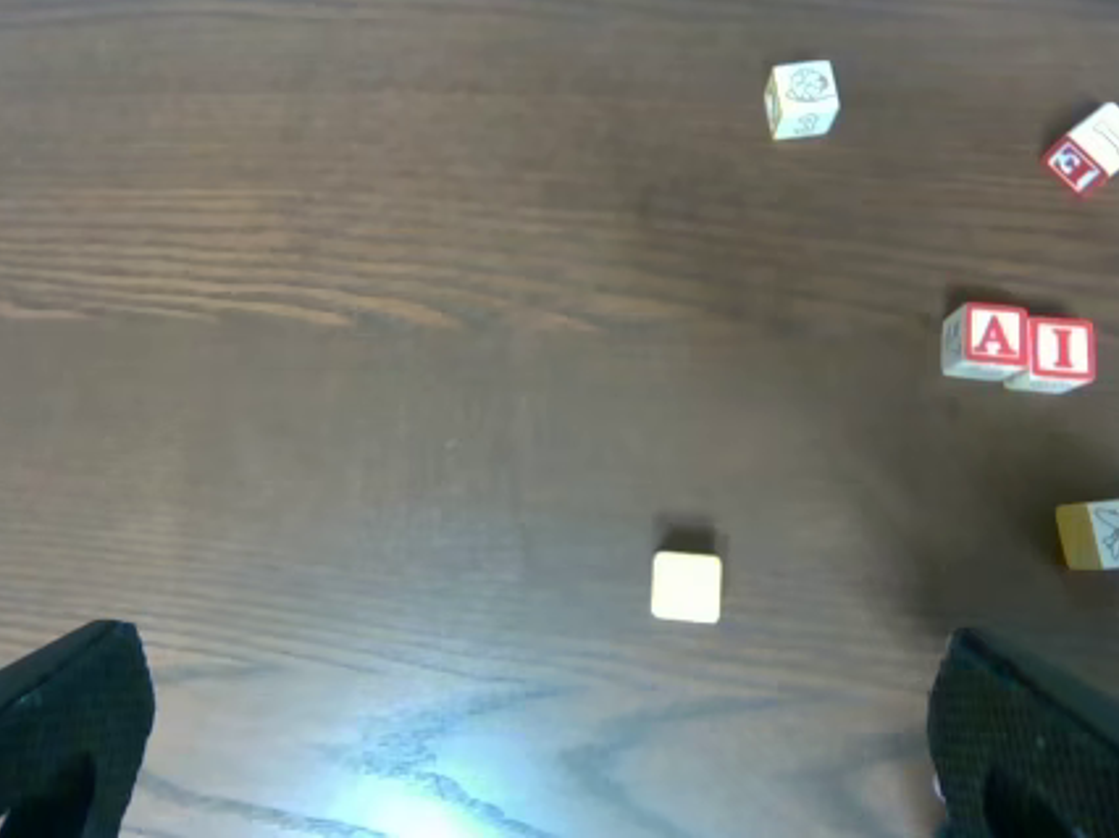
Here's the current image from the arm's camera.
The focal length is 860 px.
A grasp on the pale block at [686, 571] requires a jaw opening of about 31 mm.
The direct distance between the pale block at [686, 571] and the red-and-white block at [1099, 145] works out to 299 mm.
